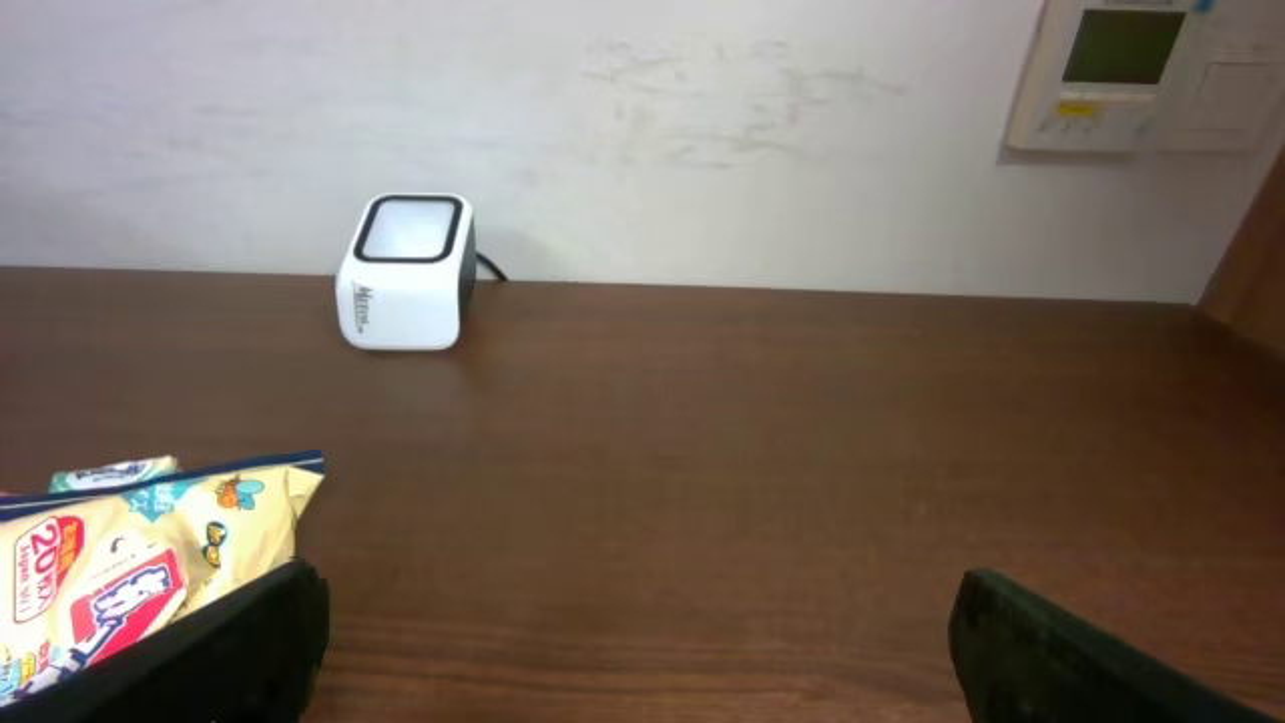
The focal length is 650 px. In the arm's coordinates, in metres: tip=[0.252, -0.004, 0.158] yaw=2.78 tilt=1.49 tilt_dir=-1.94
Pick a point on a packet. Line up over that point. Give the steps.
Packet: at (127, 553)
Going straight down, the gripper lands: below the picture
Error right in the picture ≈ -0.194 m
Error up in the picture ≈ 0.115 m
Picture right, in the arm's axes = (cos(yaw), sin(yaw)) = (cos(2.78), sin(2.78)) = (-0.935, 0.354)
Picture up, in the arm's axes = (-sin(yaw), cos(yaw)) = (-0.354, -0.935)
Move = error right · picture right + error up · picture up = -0.194 · (-0.935, 0.354) + 0.115 · (-0.354, -0.935) = (0.141, -0.176) m
Target = tip + move = (0.252, -0.004) + (0.141, -0.176) = (0.393, -0.180) m
Distance to move = √(0.141² + (-0.176)²) = 0.226 m
Lined up before the move (within 0.02 m)? 0.226 ≥ 0.02, so no
